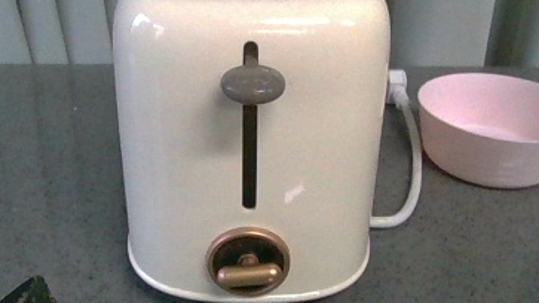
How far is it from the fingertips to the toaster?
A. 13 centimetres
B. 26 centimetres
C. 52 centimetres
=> A
